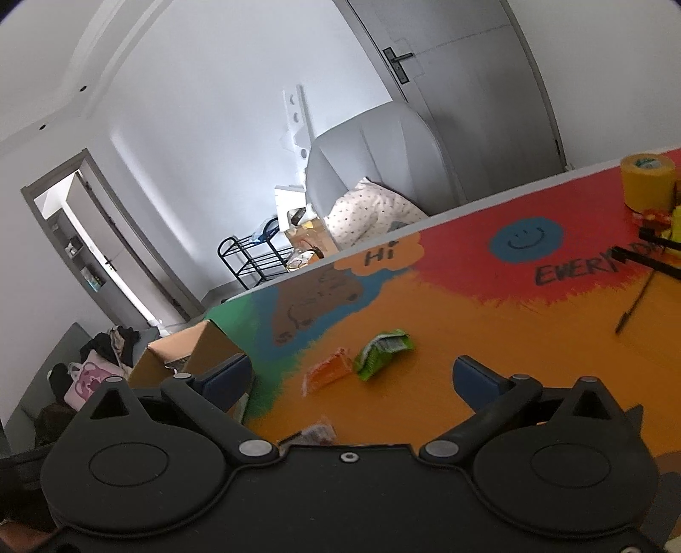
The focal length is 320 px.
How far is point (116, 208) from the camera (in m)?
2.33
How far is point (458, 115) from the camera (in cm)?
161.1
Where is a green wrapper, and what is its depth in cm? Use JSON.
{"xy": [386, 344], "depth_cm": 30.0}
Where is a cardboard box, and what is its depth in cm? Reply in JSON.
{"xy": [207, 346], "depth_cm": 33.5}
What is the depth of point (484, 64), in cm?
136.8
